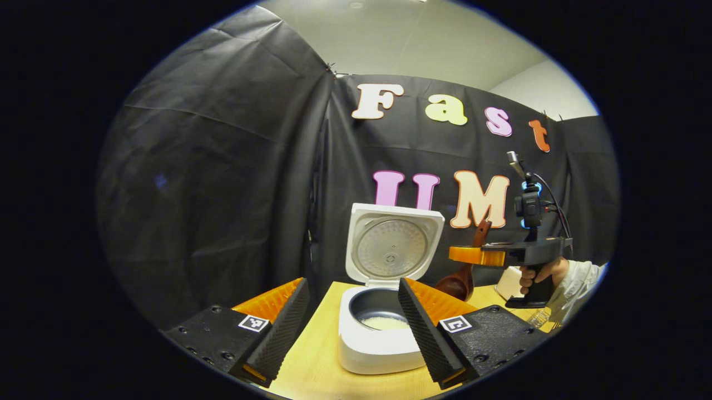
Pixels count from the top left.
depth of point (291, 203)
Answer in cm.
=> around 69.4 cm
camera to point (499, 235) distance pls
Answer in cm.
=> around 65.4 cm
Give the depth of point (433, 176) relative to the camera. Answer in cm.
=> around 75.6 cm
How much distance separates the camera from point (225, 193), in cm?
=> around 37.8 cm
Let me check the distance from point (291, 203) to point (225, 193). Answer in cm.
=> around 32.8 cm
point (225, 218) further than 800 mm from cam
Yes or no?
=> no
